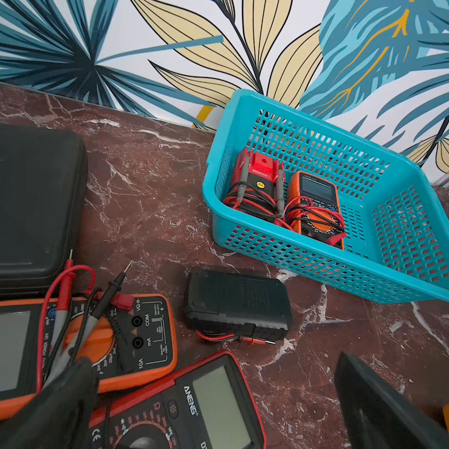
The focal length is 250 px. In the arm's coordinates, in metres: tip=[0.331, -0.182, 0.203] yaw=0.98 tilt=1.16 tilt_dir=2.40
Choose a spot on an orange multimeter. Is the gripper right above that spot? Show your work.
Orange multimeter: pixel (14, 350)
Going straight down, the gripper lands at: (156, 403)
Error right in the image ≈ -0.117 m
Error up in the image ≈ 0.030 m
Image right, in the arm's axes = (cos(yaw), sin(yaw)) = (cos(0.98), sin(0.98)) = (0.557, 0.830)
Image up, in the arm's axes = (-sin(yaw), cos(yaw)) = (-0.830, 0.557)
Move = error right × image right + error up × image up = -0.117 × (0.557, 0.830) + 0.030 × (-0.830, 0.557) = (-0.090, -0.080) m
Target = tip + move = (0.331, -0.182) + (-0.090, -0.080) = (0.241, -0.262) m
Length of the move = √((-0.090)² + (-0.080)²) = 0.120 m
Lined up (within 0.02 m)? 0.120 ≥ 0.02, so no
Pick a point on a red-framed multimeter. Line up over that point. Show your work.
Red-framed multimeter: pixel (199, 405)
Going straight down, the gripper lands at: (156, 403)
Error right in the image ≈ 0.037 m
Error up in the image ≈ 0.000 m
Image right, in the arm's axes = (cos(yaw), sin(yaw)) = (cos(0.98), sin(0.98)) = (0.557, 0.830)
Image up, in the arm's axes = (-sin(yaw), cos(yaw)) = (-0.830, 0.557)
Move = error right × image right + error up × image up = 0.037 × (0.557, 0.830) + 0.000 × (-0.830, 0.557) = (0.021, 0.031) m
Target = tip + move = (0.331, -0.182) + (0.021, 0.031) = (0.352, -0.151) m
Length of the move = √(0.021² + 0.031²) = 0.037 m
Lined up to begin with (within 0.02 m)? 0.037 ≥ 0.02, so no
